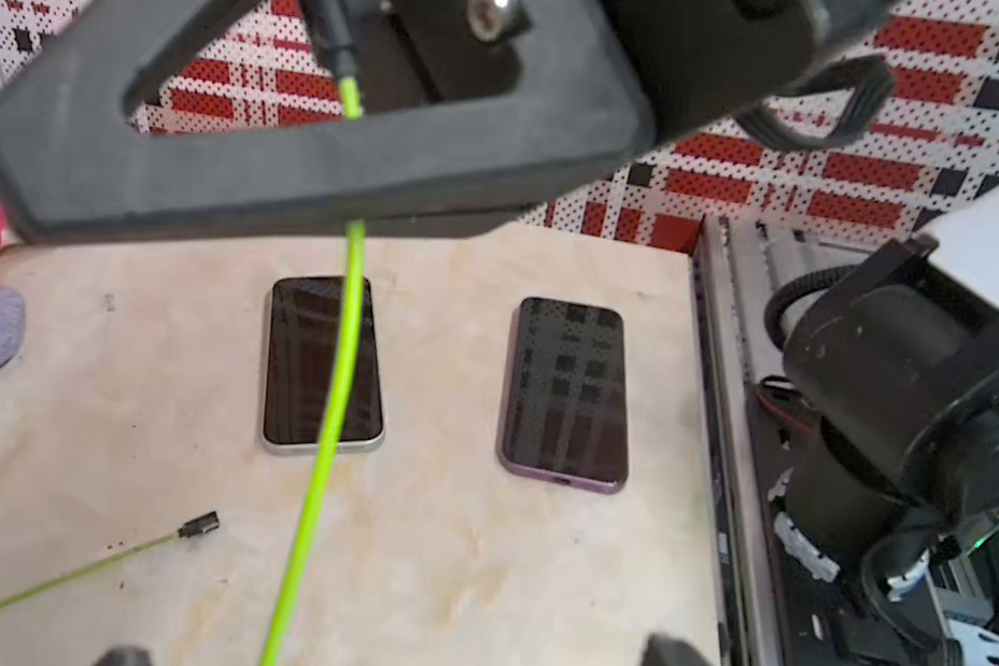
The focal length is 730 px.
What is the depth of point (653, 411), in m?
0.448
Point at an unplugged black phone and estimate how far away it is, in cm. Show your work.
Location: (564, 406)
Endpoints: (508, 387), (624, 401)
Size in pixels = √((624 − 508)² + (401 − 387)²) = 117 px
Physical size ≈ 7.1 cm
Distance = focal length × physical size / size in pixels = 730 × 7.1 / 117 = 44.3 cm
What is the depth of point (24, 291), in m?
0.510
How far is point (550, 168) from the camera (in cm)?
9.5
